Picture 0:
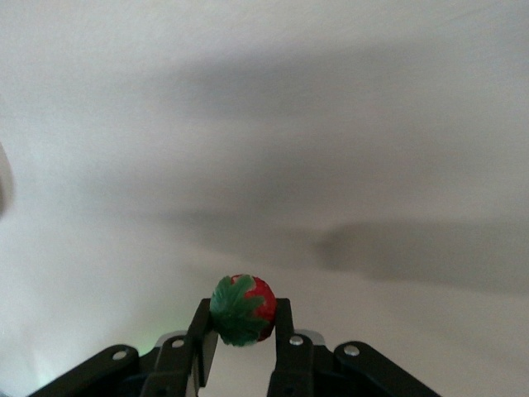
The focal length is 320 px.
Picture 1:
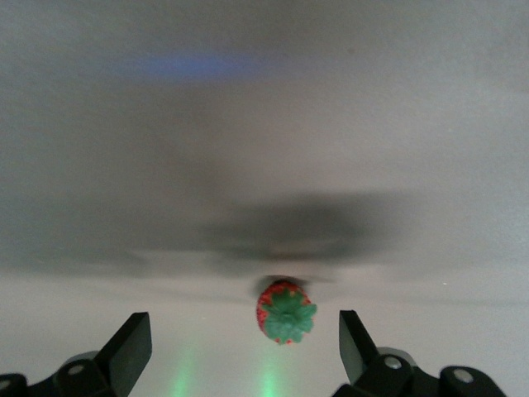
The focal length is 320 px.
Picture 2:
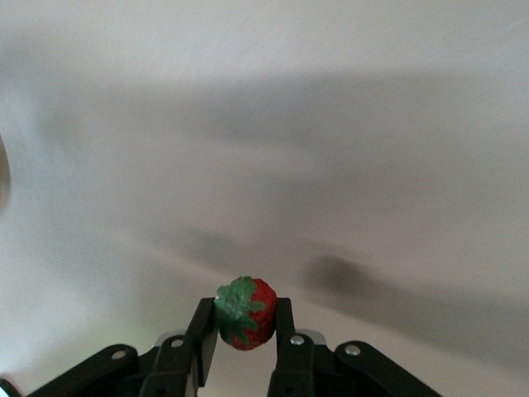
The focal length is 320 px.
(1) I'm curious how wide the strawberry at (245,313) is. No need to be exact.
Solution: Roughly 28 millimeters.
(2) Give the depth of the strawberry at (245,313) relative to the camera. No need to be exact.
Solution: Roughly 139 millimeters.
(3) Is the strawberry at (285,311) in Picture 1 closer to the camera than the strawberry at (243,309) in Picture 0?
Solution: No.
